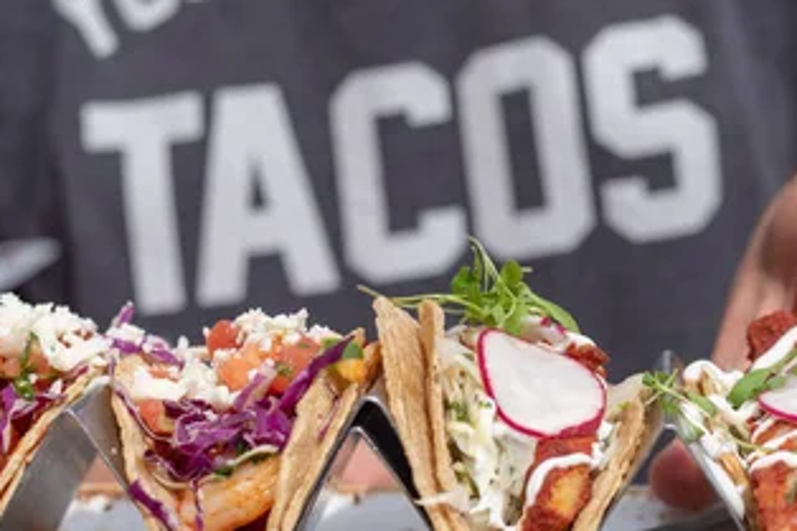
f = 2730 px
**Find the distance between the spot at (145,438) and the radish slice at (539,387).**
About 8.8 cm.

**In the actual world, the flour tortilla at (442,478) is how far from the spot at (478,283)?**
About 5.8 cm.

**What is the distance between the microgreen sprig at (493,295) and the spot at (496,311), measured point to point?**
Best guess: 0.4 cm.

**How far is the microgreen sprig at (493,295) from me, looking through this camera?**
Maybe 62.6 cm.

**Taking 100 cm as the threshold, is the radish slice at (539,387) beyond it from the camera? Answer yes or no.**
No

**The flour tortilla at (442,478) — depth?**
Its depth is about 59.4 cm.

